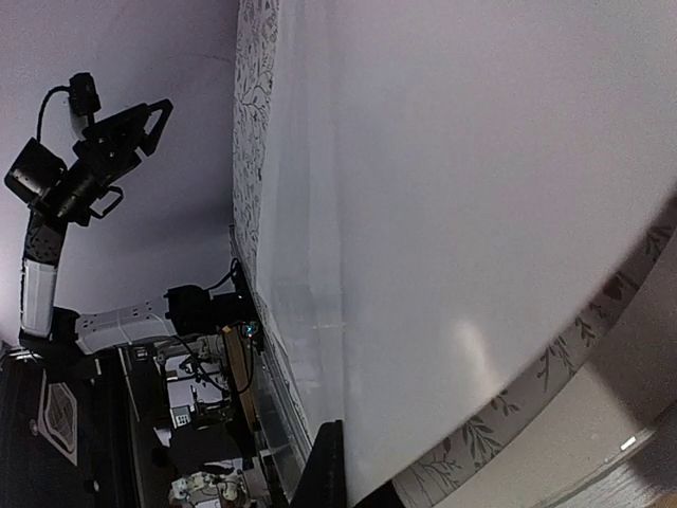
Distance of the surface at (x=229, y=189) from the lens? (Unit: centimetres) 74.6 cm, roughly.
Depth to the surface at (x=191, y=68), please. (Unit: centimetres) That's 56.8 cm.
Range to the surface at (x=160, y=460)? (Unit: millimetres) Close to 2861 mm.
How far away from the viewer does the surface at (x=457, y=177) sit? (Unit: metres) Approximately 0.137 m.
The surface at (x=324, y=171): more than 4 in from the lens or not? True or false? True.
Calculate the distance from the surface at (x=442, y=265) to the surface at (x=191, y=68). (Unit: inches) That's roughly 24.7 in.
